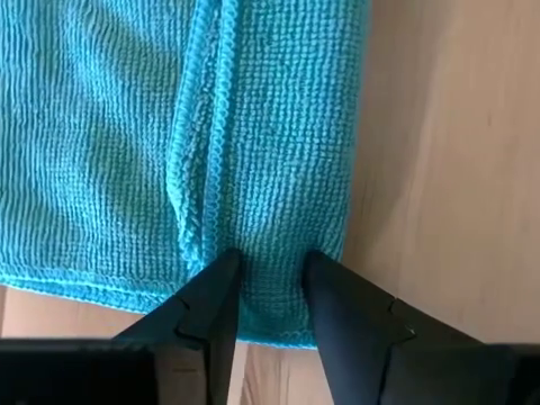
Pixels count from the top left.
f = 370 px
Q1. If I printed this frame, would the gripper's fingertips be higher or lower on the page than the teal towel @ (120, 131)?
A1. lower

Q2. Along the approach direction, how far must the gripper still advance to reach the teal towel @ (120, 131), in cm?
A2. 1.5

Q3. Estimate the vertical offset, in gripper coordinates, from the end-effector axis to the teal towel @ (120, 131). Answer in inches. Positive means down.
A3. -1.5

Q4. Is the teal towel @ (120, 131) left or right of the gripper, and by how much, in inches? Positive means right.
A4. -1.9

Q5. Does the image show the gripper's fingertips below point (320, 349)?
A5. no

